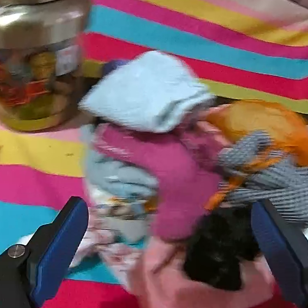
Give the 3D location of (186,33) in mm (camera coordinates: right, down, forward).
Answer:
(62, -235, 455)

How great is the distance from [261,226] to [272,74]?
1.579ft

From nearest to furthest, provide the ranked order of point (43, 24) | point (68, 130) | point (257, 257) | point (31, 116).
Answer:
point (43, 24) < point (257, 257) < point (31, 116) < point (68, 130)

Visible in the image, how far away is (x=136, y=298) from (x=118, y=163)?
0.113 meters

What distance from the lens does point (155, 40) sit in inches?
16.93

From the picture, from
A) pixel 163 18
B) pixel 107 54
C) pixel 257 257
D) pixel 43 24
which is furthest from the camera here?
pixel 163 18

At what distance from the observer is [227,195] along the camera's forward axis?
21.0cm

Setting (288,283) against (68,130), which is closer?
(288,283)

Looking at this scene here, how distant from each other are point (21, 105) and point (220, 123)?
0.692ft

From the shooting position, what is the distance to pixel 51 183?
232 mm

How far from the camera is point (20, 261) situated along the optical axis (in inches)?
2.70

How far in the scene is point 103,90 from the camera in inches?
8.53

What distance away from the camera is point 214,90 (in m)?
0.395

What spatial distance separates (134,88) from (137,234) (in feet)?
0.405

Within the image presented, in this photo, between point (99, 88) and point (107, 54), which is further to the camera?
point (107, 54)

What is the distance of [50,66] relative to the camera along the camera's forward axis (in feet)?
0.659

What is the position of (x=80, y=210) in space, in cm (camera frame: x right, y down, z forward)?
(-3.1, 2.4, 10.2)

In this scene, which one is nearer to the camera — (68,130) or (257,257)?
(257,257)

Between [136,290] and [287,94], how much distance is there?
17.86 inches

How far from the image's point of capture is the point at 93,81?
1.107 feet

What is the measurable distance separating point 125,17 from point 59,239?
1.423 feet

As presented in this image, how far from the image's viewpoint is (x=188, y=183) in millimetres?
180

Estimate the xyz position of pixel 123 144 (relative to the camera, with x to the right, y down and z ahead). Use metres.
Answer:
(-0.024, -0.008, 0.199)
